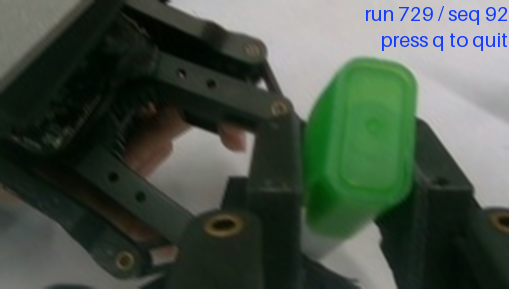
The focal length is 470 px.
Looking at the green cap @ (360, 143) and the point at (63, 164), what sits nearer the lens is the green cap @ (360, 143).
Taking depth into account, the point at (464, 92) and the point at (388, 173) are 19 centimetres apart.
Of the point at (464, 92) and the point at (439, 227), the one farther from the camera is the point at (464, 92).
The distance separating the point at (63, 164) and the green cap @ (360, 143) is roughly 10 centimetres.
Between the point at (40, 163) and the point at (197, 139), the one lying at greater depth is the point at (197, 139).
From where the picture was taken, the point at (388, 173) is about 8 centimetres away.
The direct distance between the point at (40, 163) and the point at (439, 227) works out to 12 centimetres.
